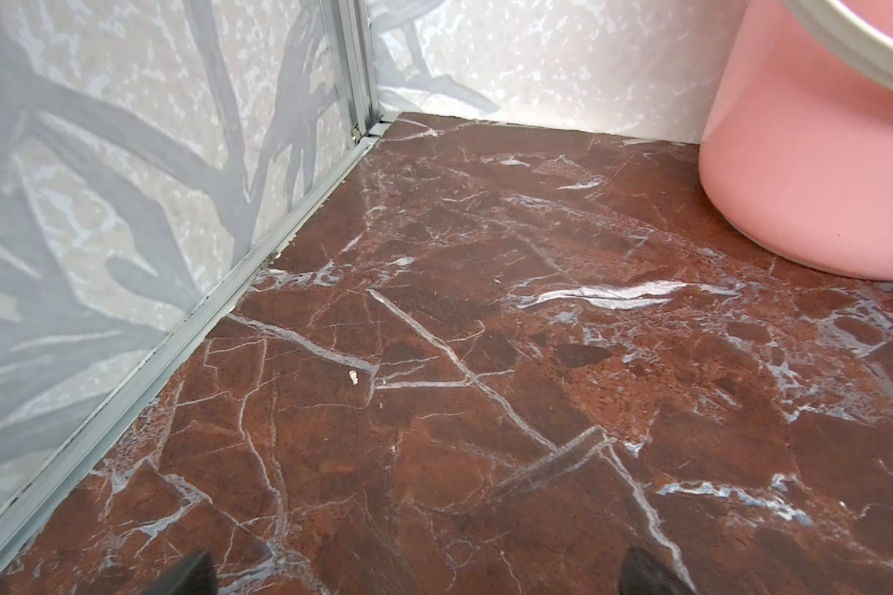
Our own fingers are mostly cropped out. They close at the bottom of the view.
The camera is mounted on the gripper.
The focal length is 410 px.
[request] What is the separation between the fingertips and the lidded pink bucket located at x=848, y=163? Answer in a sentence.
[reply] It measures 26.3 centimetres.
